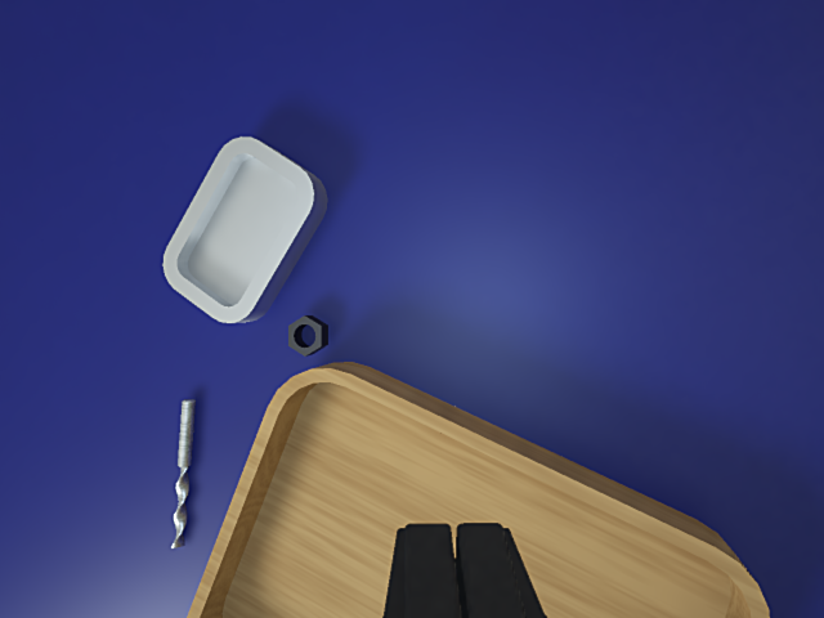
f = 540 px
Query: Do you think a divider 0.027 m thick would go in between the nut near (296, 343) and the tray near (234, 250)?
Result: no
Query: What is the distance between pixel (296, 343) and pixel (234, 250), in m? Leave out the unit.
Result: 0.053
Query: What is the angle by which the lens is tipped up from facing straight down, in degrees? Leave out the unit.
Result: 14
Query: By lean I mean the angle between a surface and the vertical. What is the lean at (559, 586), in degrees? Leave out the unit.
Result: 90
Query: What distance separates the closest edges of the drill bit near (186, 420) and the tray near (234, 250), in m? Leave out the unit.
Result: 0.045
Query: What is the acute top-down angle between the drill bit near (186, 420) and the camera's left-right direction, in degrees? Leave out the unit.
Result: 85
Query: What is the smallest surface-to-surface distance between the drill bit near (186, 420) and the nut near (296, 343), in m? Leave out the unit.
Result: 0.060
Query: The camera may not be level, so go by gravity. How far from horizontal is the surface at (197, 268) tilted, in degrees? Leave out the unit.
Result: 1
